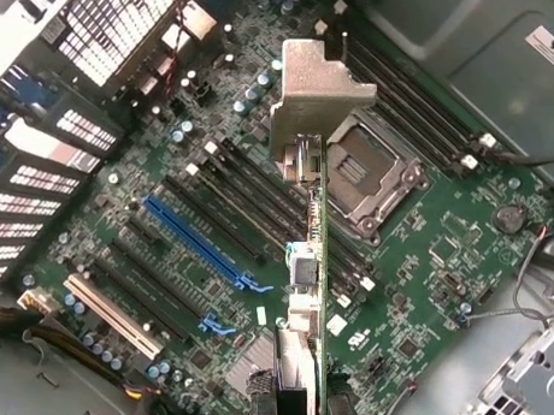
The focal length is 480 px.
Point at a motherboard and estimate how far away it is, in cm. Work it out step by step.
Location: (165, 271)
Endpoints: (142, 121), (446, 347)
Size in the image = sqrt((446 - 142)^2 + (347 - 121)^2) = 379 px
True size ≈ 28.5 cm
Distance = focal length * true size / size in the image = 480 * 28.5 / 379 = 36.1 cm
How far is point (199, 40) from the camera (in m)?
0.323
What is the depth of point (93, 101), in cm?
30.9
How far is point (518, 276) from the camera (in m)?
0.363
